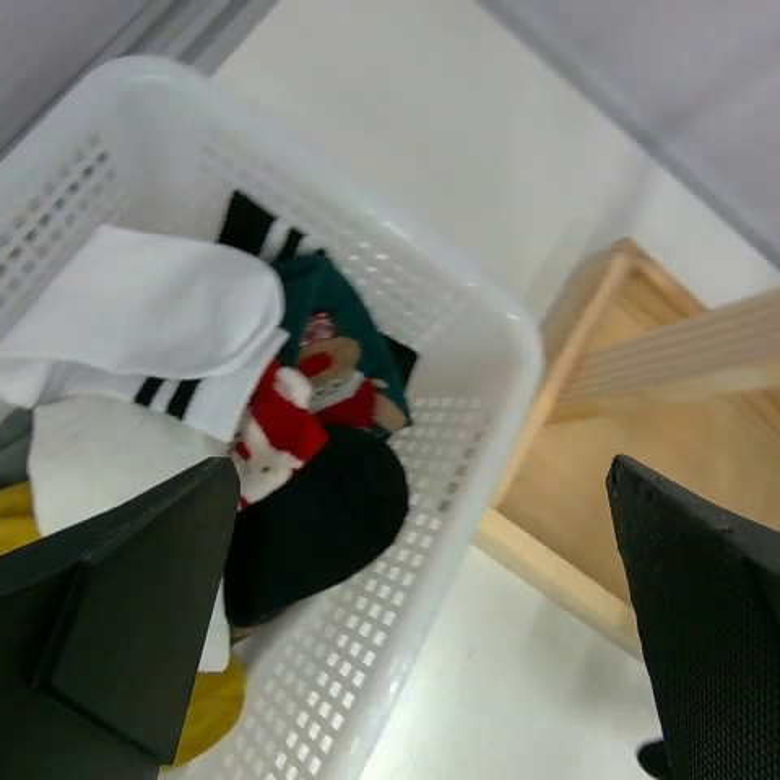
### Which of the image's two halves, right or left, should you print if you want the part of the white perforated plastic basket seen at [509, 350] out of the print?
left

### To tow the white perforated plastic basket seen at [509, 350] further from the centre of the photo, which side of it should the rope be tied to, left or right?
right

